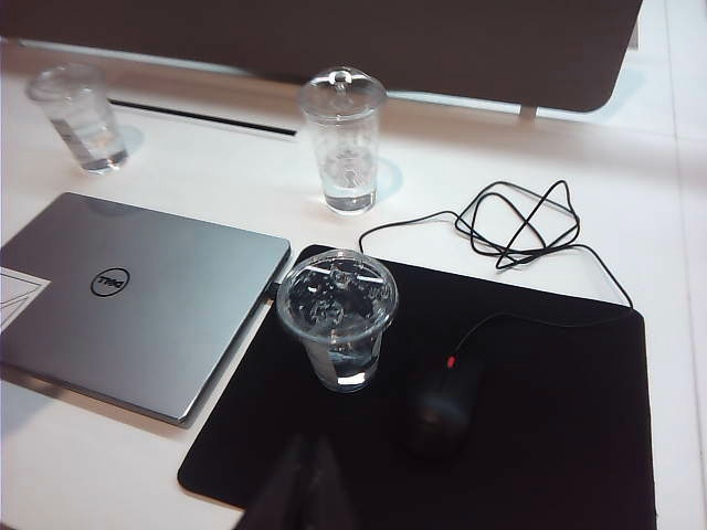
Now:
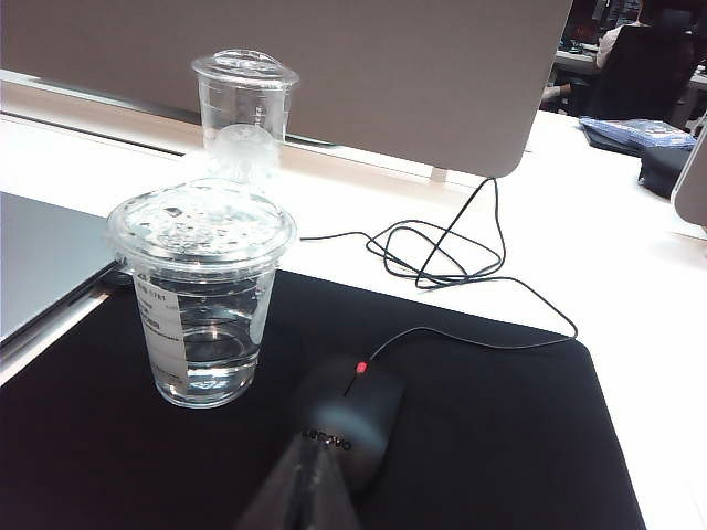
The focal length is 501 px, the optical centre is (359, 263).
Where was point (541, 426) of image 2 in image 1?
[588, 396]
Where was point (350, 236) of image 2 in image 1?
[440, 216]
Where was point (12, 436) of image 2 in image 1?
[244, 418]
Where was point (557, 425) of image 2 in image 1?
[601, 395]
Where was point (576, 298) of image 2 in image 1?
[645, 260]
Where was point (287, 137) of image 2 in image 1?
hidden
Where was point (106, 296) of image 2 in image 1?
[272, 301]
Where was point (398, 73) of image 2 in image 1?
[480, 26]
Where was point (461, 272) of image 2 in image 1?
[540, 244]
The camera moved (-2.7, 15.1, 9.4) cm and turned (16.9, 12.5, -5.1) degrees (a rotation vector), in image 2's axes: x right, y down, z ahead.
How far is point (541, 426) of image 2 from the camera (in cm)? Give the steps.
Match in image 1: (588, 396)
Lens distortion: small
With the camera's turn undone = (588, 396) rotated by (-16.9, -12.5, 5.1) degrees = (467, 573)
Parallax in y = 573 - 426 = 147 px
Pixels from centre = 573 - 263 = 310 px
Depth = (focal length × move down - pixels from centre × move ahead) / parallax = (501 × 15.1 - 310 × 9.4) / 147 = (7565.1 - 2914) / 147 = 4651.1 / 147 = 31.6 cm
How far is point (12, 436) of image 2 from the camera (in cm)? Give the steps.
Match in image 1: (244, 418)
Lens distortion: small
With the camera's turn undone = (244, 418) rotated by (-16.9, -12.5, 5.1) degrees = (65, 607)
Parallax in y = 607 - 436 = 171 px
Pixels from centre = 607 - 263 = 344 px
Depth = (focal length × move down - pixels from centre × move ahead) / parallax = (501 × 15.1 - 344 × 9.4) / 171 = (7565.1 - 3233.6) / 171 = 4331.5 / 171 = 25.3 cm
